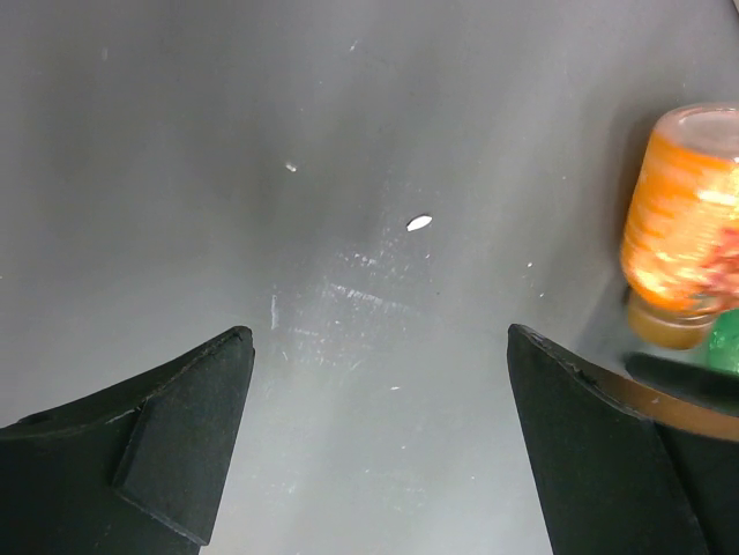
Question: the depth at the spot at (61, 378)?
(A) 38 millimeters
(B) 80 millimeters
(C) 18 millimeters
(D) 170 millimeters
Answer: D

Question: For the spot at (398, 435) and the spot at (60, 68), how much farther from the camera is the first?
(A) 481 millimeters
(B) 102 millimeters
(C) 221 millimeters
Answer: B

Question: Is the spot at (161, 184) or the spot at (431, 346) the nearer one?
(A) the spot at (431, 346)
(B) the spot at (161, 184)
Answer: B

Question: Depth estimate for the spot at (198, 244), please.
(A) 406 millimeters
(B) 170 millimeters
(C) 263 millimeters
Answer: B

Question: For this image, determine the depth of the spot at (238, 185).
(A) 168 millimeters
(B) 280 millimeters
(C) 466 millimeters
Answer: A

Question: Find the distance between the spot at (398, 435) and the spot at (238, 185).
(A) 75 millimeters
(B) 152 millimeters
Answer: B

Question: How far does the spot at (60, 68) sit from the spot at (431, 346)?
(A) 182 millimeters
(B) 113 millimeters
(C) 296 millimeters
Answer: A

Question: How far does the spot at (61, 378) sit from the spot at (198, 244)?
(A) 152 millimeters
(B) 73 millimeters
Answer: B

